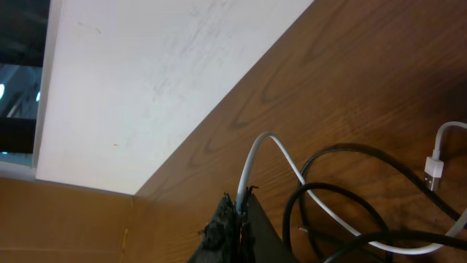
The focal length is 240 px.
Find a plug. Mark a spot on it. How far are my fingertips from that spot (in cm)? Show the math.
Where the fingertips would meet: at (230, 217), depth ≈ 9.5 cm
Plug: at (433, 164), depth ≈ 19.8 cm
Forward = object depth - fingertip depth = 19.8 - 9.5 = 10.3 cm
Right of the fingertips ≈ 17.1 cm
Down from the fingertips ≈ -0.6 cm
Distance = √(forward² + right² + down²) = √(10.3² + 17.1² + (-0.6)²) = 20.0 cm
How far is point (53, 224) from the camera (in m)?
0.790
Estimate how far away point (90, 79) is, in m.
0.514
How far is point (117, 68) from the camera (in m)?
0.495
